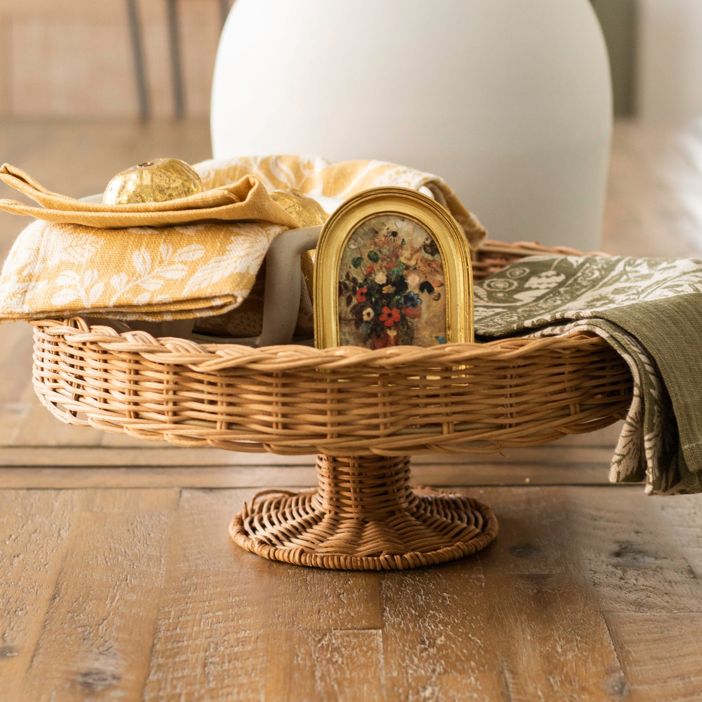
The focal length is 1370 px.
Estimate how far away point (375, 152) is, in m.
1.188
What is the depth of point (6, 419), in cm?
137.8
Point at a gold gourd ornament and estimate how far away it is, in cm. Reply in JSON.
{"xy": [153, 182], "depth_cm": 94.3}
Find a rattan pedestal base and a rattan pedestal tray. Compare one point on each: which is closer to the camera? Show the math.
Rattan pedestal base: at (362, 520), depth ≈ 105.9 cm
Rattan pedestal tray: at (340, 420), depth ≈ 85.6 cm
Comparison: 85.6 < 105.9
Closer: rattan pedestal tray
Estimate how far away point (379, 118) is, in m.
1.175
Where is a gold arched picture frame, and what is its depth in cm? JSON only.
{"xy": [392, 274], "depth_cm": 91.4}
